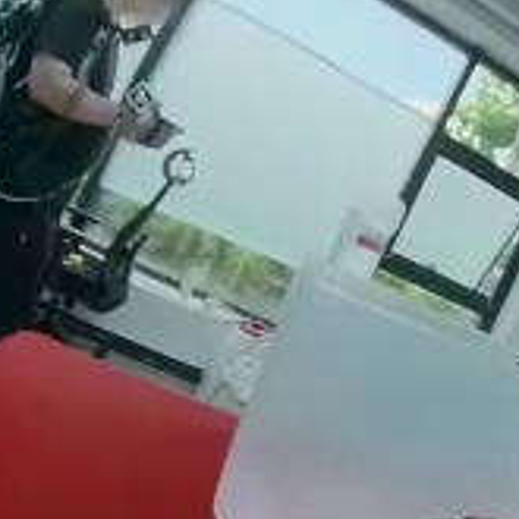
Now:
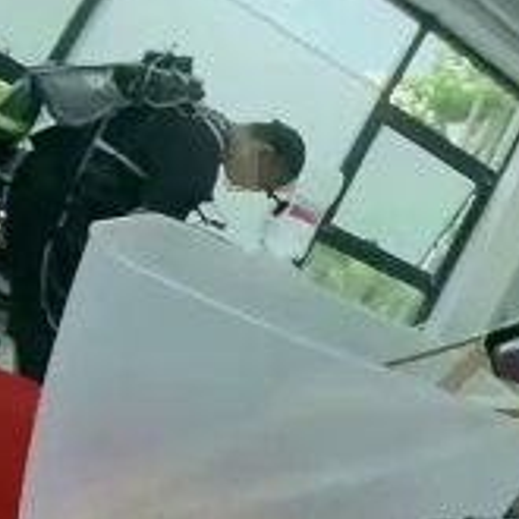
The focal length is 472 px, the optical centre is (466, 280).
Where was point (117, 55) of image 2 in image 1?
[175, 97]
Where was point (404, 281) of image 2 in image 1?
[461, 304]
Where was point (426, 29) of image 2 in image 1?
[474, 61]
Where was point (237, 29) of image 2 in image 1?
[294, 68]
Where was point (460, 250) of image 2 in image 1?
[515, 272]
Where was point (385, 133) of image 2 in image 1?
[440, 163]
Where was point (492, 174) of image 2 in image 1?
out of view
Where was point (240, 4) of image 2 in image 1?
[299, 46]
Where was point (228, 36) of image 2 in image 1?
[285, 74]
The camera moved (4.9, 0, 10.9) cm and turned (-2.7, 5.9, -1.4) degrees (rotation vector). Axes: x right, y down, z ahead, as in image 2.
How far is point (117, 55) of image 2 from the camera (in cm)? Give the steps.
Match in image 1: (175, 97)
Lens distortion: too large to triangulate
Estimated depth ≈ 221.2 cm
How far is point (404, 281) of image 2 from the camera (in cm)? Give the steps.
Match in image 1: (461, 304)
Lens distortion: small
Corrected for the turn = (461, 304) rotated by (2.7, -5.9, 1.4) degrees = (412, 281)
Shift in x = 412 - 404 = 8 px, too small to triangulate
Estimated depth ≈ 332.4 cm
